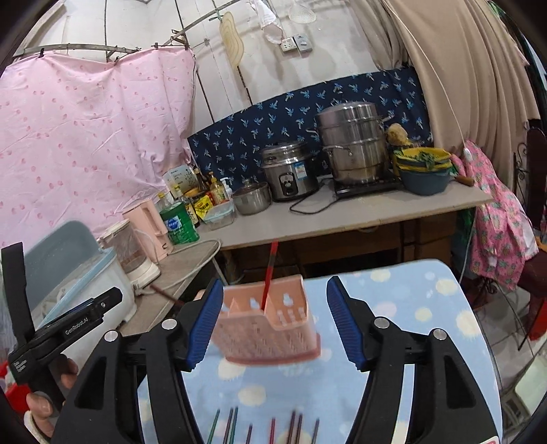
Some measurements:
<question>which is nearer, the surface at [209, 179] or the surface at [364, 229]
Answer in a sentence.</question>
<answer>The surface at [364, 229] is closest.</answer>
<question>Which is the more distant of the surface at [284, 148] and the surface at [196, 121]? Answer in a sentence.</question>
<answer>I'd go with the surface at [196, 121].</answer>
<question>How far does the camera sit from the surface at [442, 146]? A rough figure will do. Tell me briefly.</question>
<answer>773 mm from the camera.</answer>
